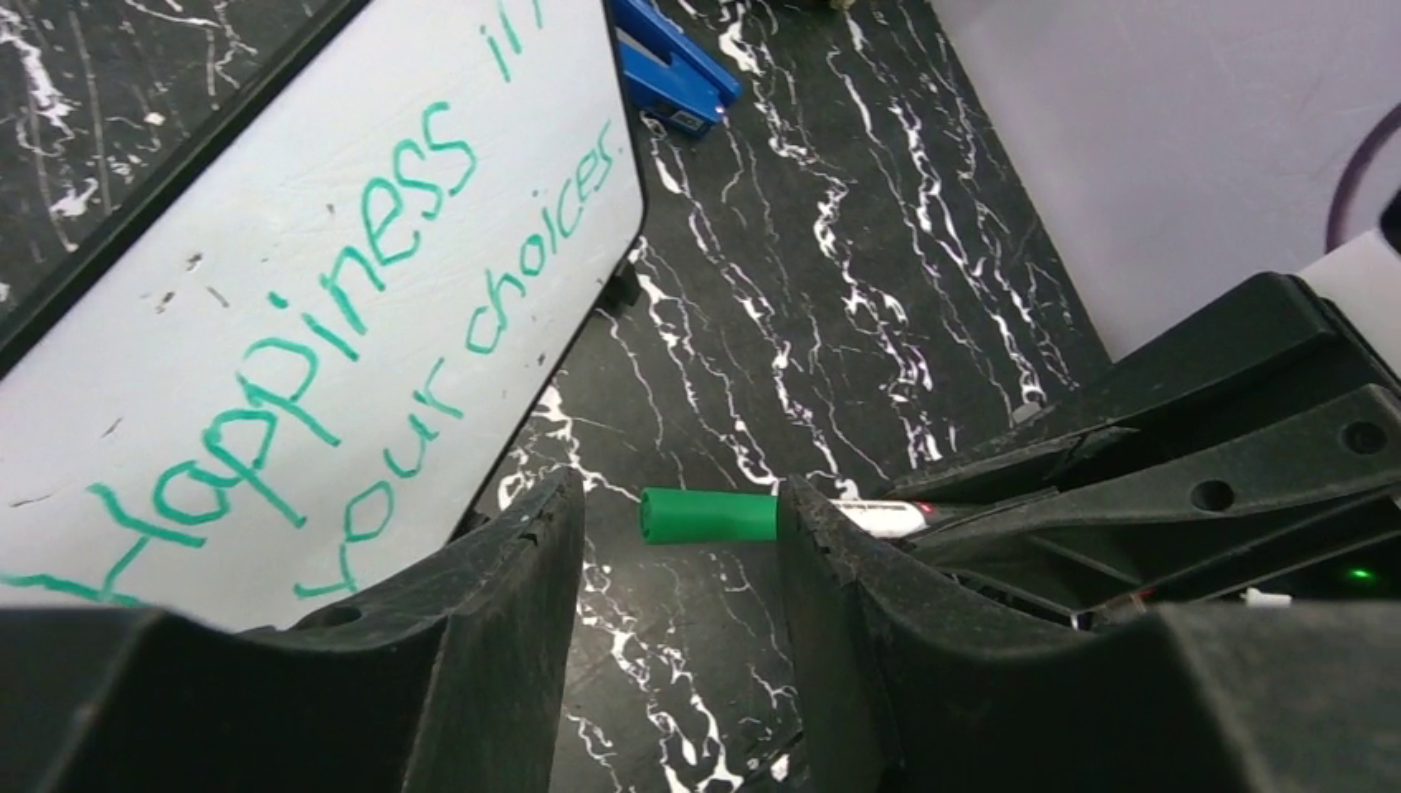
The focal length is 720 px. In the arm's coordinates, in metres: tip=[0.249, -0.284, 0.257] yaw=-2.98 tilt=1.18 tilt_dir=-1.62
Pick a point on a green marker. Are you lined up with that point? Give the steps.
Green marker: at (688, 516)
Spot straight below the gripper: (659, 492)
Error right in the image: about 0.007 m
Error up in the image: about -0.004 m
Image right, in the arm's axes = (cos(yaw), sin(yaw)) = (cos(-2.98), sin(-2.98)) = (-0.987, -0.161)
Image up, in the arm's axes = (-sin(yaw), cos(yaw)) = (0.161, -0.987)
Move = error right * image right + error up * image up = 0.007 * (-0.987, -0.161) + (-0.004) * (0.161, -0.987) = (-0.008, 0.003) m
Target = tip + move = (0.249, -0.284) + (-0.008, 0.003) = (0.241, -0.281) m
Distance to move = sqrt((-0.008)^2 + 0.003^2) = 0.009 m
Lined up (within 0.02 m)? 0.009 < 0.02, so yes
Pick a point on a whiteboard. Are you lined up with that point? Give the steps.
Whiteboard: at (265, 405)
Spot straight below the gripper: (659, 492)
Error right in the image: about -0.083 m
Error up in the image: about 0.031 m
Image right, in the arm's axes = (cos(yaw), sin(yaw)) = (cos(-2.98), sin(-2.98)) = (-0.987, -0.161)
Image up, in the arm's axes = (-sin(yaw), cos(yaw)) = (0.161, -0.987)
Move = error right * image right + error up * image up = -0.083 * (-0.987, -0.161) + 0.031 * (0.161, -0.987) = (0.087, -0.017) m
Target = tip + move = (0.249, -0.284) + (0.087, -0.017) = (0.336, -0.301) m
Distance to move = sqrt(0.087^2 + (-0.017)^2) = 0.089 m
Lined up (within 0.02 m)? 0.089 >= 0.02, so no
